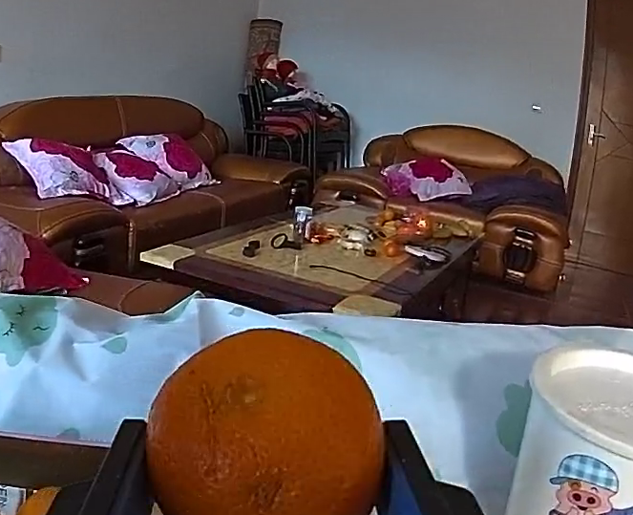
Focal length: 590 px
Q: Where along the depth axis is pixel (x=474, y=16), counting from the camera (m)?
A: 4.04 metres
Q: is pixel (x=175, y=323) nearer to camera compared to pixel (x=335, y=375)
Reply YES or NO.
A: NO
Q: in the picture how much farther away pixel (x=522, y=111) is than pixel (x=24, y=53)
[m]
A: 1.37 metres
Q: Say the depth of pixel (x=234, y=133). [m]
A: 4.49 metres
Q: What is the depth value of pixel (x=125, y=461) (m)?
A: 0.09 metres
